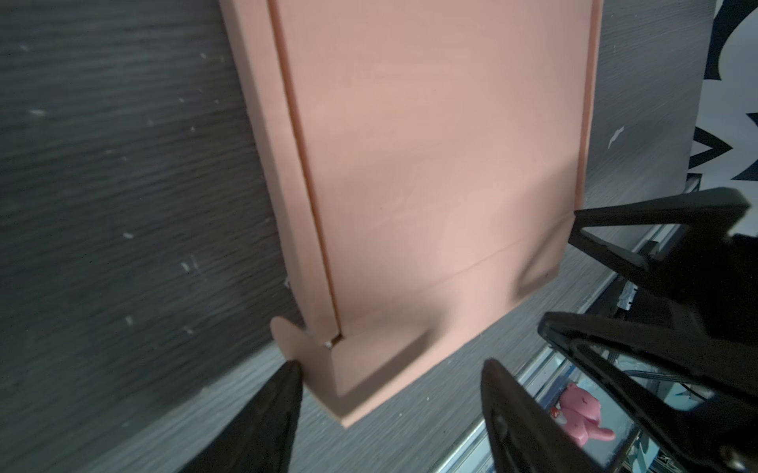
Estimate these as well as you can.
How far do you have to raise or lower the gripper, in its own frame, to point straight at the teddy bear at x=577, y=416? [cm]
down by 18.2 cm
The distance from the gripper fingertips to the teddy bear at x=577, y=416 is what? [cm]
approx. 27.3 cm
